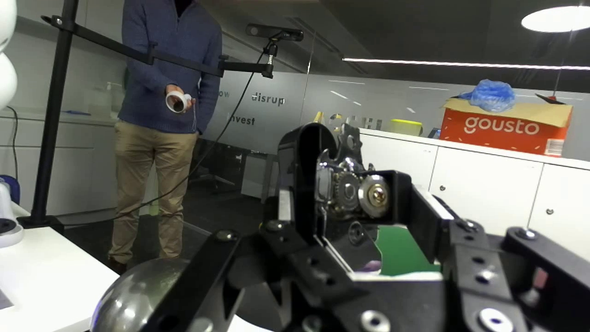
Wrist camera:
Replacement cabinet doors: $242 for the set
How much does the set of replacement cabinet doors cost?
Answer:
$242
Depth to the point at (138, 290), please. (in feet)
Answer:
The point at (138, 290) sits about 0.6 ft away.
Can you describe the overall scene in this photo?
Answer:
The view is of an office-like room seen past a black gripper and a metal-and-black tool with round wheels. A person in a blue sweater and tan trousers stands on the left holding a white object. White cabinets run along the right side, with an orange cardboard box on top.
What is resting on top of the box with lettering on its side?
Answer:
A crumpled blue plastic bag is resting on top of the box.
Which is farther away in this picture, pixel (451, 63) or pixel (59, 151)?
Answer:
Pixel (451, 63) is further.
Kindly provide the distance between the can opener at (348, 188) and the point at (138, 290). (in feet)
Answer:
That's roughly 0.5 ft.
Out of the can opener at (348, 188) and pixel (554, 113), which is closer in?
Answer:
The can opener at (348, 188) is closer to the camera.
